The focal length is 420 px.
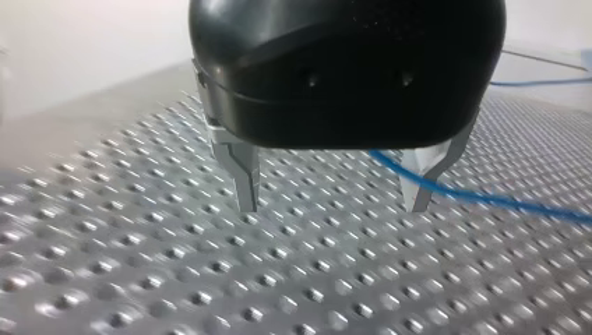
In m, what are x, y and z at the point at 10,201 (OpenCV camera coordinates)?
(-0.129, 0.009, 0.188)

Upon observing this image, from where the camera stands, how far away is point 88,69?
133.1 centimetres

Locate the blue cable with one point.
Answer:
(489, 200)

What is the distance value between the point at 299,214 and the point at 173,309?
0.09 metres

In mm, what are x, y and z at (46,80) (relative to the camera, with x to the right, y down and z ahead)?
(-823, -326, 1379)

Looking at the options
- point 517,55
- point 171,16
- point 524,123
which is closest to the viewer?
point 524,123

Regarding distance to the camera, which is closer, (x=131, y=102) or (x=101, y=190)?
(x=101, y=190)

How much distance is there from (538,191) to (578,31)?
1.19 metres

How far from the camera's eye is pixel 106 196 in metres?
0.21

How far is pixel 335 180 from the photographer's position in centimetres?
27.3

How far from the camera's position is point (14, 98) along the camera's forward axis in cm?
143.5

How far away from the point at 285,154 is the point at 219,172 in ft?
0.19

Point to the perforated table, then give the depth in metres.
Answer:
[173,265], 0.171 metres

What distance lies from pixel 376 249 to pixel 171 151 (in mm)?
140

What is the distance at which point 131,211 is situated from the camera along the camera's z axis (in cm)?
19.9

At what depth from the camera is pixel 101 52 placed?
1.30m

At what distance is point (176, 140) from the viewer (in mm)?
280

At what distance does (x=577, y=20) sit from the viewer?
1.22 m
